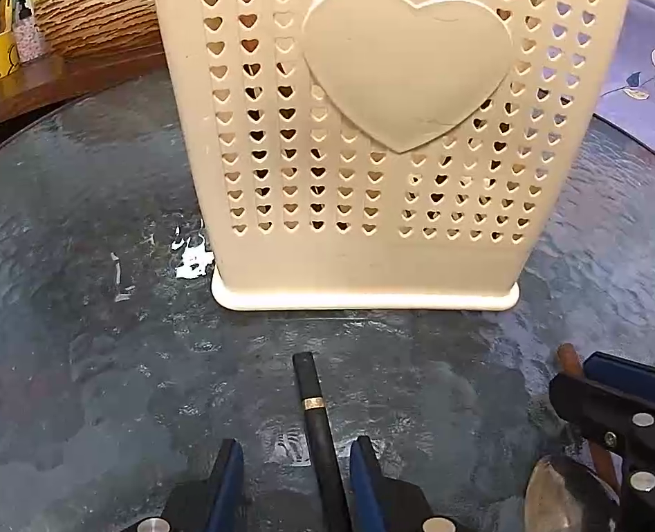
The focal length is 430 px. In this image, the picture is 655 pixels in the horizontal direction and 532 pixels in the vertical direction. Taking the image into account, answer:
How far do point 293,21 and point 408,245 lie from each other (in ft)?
0.29

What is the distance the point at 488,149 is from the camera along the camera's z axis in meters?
0.13

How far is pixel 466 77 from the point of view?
0.11m

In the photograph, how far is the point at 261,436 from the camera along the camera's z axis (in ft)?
0.43

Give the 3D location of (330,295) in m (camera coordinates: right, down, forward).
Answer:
(0.001, 0.012, 0.170)

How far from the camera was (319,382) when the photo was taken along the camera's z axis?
0.15 m

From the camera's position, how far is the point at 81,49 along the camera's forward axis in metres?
0.57

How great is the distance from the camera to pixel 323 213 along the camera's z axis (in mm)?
144

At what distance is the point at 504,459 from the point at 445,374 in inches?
1.55

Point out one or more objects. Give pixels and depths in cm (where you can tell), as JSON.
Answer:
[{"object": "gold ring", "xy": [313, 403]}, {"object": "round glass table", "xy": [23, 324]}, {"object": "brown wooden handle", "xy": [568, 360], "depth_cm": 15.1}, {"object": "cream perforated utensil holder", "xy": [402, 117], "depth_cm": 11.7}, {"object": "metal spoon bowl", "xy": [562, 504], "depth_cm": 11.0}]

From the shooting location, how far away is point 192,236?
0.690 feet

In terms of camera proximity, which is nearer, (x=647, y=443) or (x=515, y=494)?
(x=647, y=443)

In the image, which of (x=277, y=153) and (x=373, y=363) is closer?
(x=277, y=153)

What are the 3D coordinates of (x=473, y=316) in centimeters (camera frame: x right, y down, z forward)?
(6.3, 2.0, 17.5)

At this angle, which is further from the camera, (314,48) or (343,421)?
(343,421)

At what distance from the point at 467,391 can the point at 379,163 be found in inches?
3.42

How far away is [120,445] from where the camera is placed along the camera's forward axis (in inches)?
4.88

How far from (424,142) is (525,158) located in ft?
0.12
